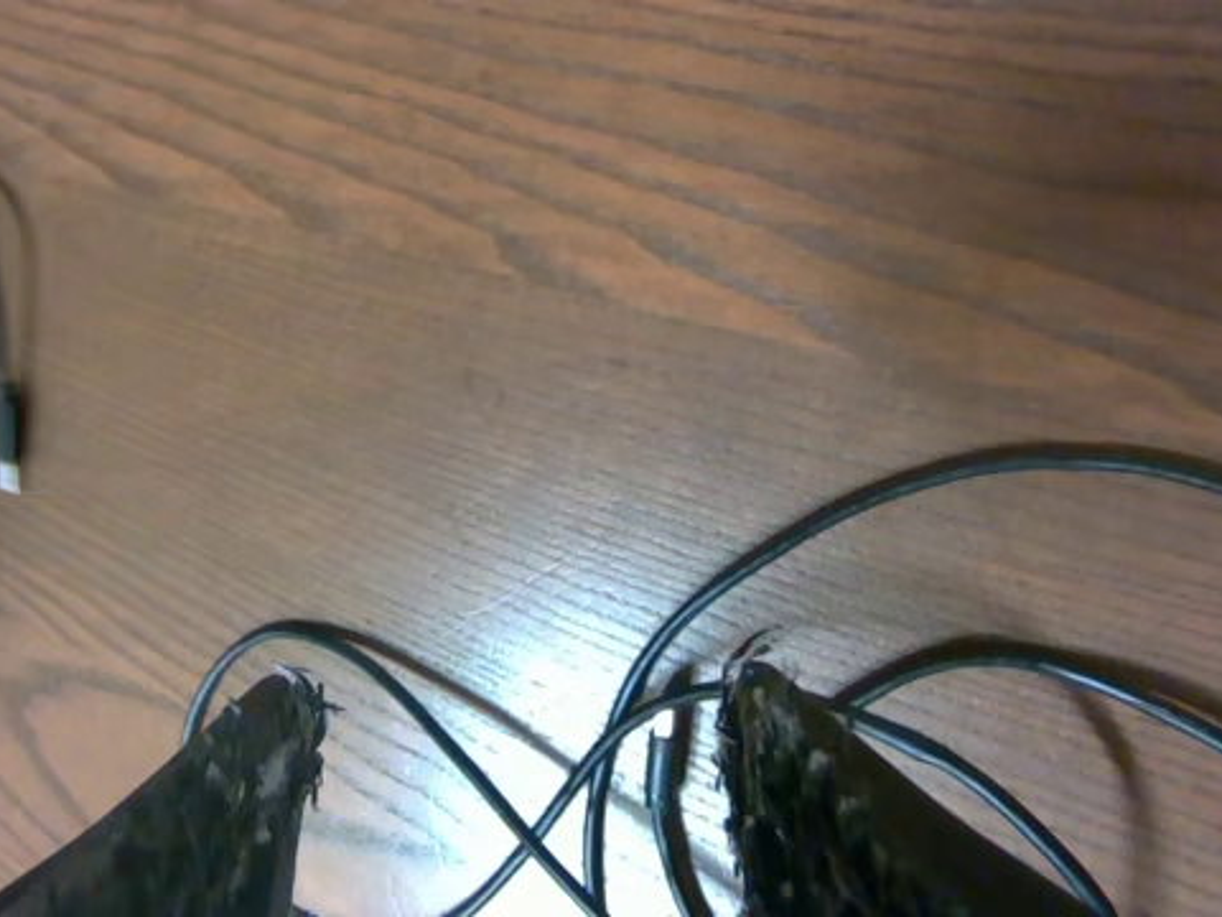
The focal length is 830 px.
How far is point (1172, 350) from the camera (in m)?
0.187
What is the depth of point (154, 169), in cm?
30.8
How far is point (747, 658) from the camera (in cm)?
22.5
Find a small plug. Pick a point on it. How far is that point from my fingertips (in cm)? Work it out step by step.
Where the fingertips would meet: pixel (499, 758), depth: about 9.5 cm
Small plug: pixel (8, 396), depth: about 34.0 cm
Ahead = object depth - fingertip depth = 34.0 - 9.5 = 24.5 cm
Right of the fingertips: about -20.4 cm
Down from the fingertips: about -5.9 cm
Total distance = sqrt(ahead^2 + right^2 + down^2) = sqrt(24.5^2 + (-20.4)^2 + (-5.9)^2) = 32.4 cm
